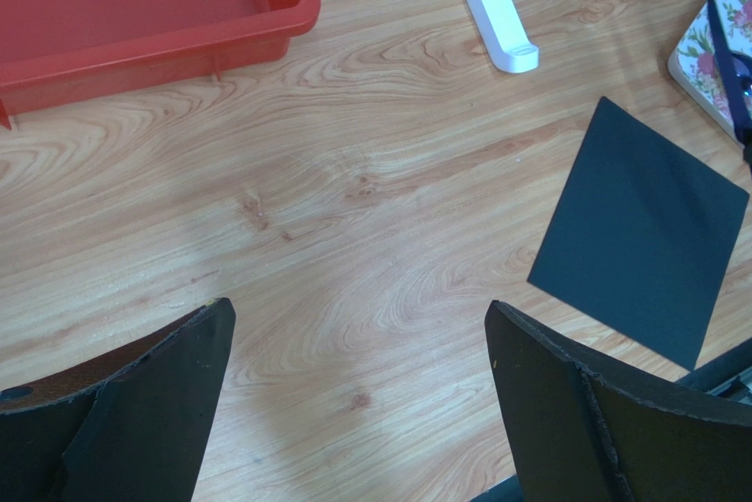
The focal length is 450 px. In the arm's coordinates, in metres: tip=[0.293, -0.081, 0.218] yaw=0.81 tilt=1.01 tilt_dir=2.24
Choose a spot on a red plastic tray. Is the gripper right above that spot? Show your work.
Red plastic tray: at (97, 52)
Spot straight below the gripper: (303, 309)
Offset right in the image ≈ -0.131 m
Offset up in the image ≈ 0.148 m
Image right, in the arm's axes = (cos(yaw), sin(yaw)) = (cos(0.81), sin(0.81)) = (0.689, 0.724)
Image up, in the arm's axes = (-sin(yaw), cos(yaw)) = (-0.724, 0.689)
Move = offset right × image right + offset up × image up = -0.131 × (0.689, 0.724) + 0.148 × (-0.724, 0.689) = (-0.197, 0.007) m
New position = tip + move = (0.293, -0.081) + (-0.197, 0.007) = (0.096, -0.074) m
Length of the move = √((-0.197)² + 0.007²) = 0.197 m
Lined up (within 0.02 m)? 0.197 ≥ 0.02, so no
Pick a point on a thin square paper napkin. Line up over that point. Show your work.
Thin square paper napkin: at (642, 231)
Spot straight below the gripper: (303, 309)
Offset right in the image ≈ 0.322 m
Offset up in the image ≈ 0.076 m
Image right, in the arm's axes = (cos(yaw), sin(yaw)) = (cos(0.81), sin(0.81)) = (0.689, 0.724)
Image up, in the arm's axes = (-sin(yaw), cos(yaw)) = (-0.724, 0.689)
Move = offset right × image right + offset up × image up = 0.322 × (0.689, 0.724) + 0.076 × (-0.724, 0.689) = (0.167, 0.285) m
New position = tip + move = (0.293, -0.081) + (0.167, 0.285) = (0.460, 0.204) m
Length of the move = √(0.167² + 0.285²) = 0.330 m
Lined up already (within 0.02 m)? 0.330 ≥ 0.02, so no
